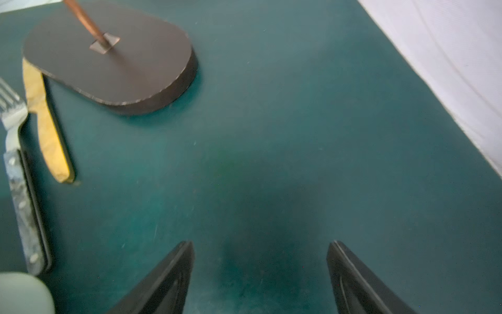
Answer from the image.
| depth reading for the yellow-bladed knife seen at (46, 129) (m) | 0.18 |
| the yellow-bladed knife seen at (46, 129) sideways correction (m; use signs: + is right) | -0.22 |
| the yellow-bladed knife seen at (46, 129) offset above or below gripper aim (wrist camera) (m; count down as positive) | -0.03 |
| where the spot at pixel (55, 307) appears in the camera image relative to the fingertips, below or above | below |
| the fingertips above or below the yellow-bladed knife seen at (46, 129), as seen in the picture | below |
